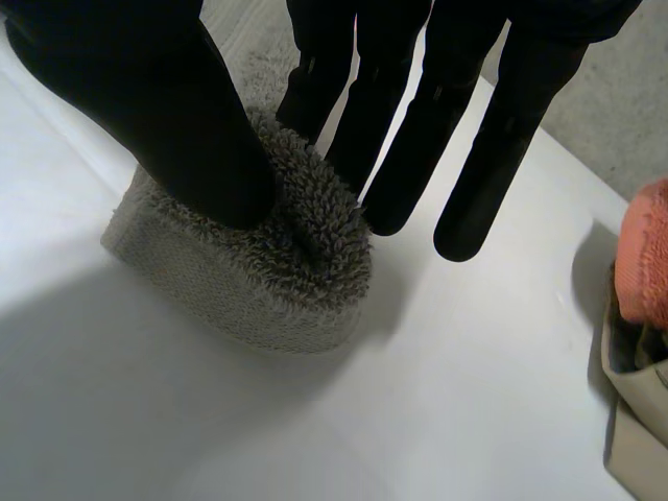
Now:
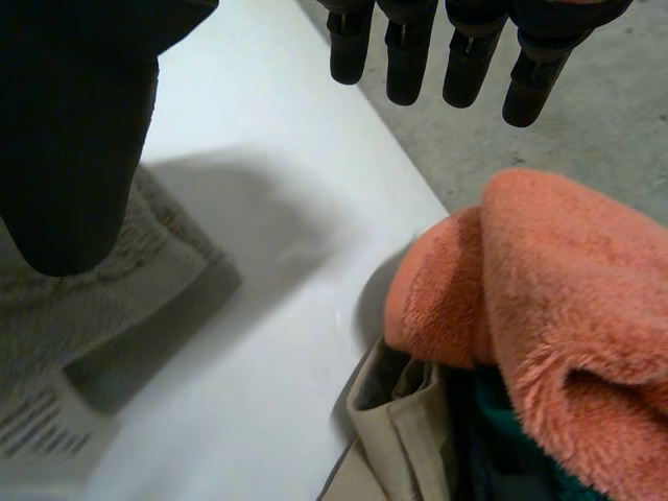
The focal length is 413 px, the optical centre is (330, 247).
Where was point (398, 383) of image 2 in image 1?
[636, 354]
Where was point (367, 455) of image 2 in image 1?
[637, 415]
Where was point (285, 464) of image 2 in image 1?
[569, 421]
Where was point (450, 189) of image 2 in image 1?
[611, 165]
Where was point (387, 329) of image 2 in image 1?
[624, 303]
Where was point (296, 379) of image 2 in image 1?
[551, 353]
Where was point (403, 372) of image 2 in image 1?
[638, 343]
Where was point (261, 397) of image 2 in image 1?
[532, 367]
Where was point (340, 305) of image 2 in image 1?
[560, 289]
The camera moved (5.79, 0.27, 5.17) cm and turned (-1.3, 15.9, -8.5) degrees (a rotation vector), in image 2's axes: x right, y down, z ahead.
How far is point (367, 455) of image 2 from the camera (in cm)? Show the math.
In image 1: (637, 415)
Lens distortion: small
Without the rotation = (637, 415) rotated by (1.3, -15.9, 8.5) degrees = (463, 412)
Shift in x = 463 − 367 = 96 px
Pixels from centre = 463 − 330 = 133 px
Depth = (focal length × move right − pixels from centre × move ahead) / shift = (413 × 5.79 − 133 × 5.17) / 96 = (2391.27 − 687.61) / 96 = 1703.66 / 96 = 17.7 cm
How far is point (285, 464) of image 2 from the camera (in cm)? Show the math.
In image 1: (569, 421)
Lens distortion: small
Without the rotation = (569, 421) rotated by (1.3, -15.9, 8.5) degrees = (410, 415)
Shift in x = 410 − 285 = 125 px
Pixels from centre = 410 − 330 = 80 px
Depth = (focal length × move right − pixels from centre × move ahead) / shift = (413 × 5.79 − 80 × 5.17) / 125 = (2391.27 − 413.6) / 125 = 1977.67 / 125 = 15.8 cm
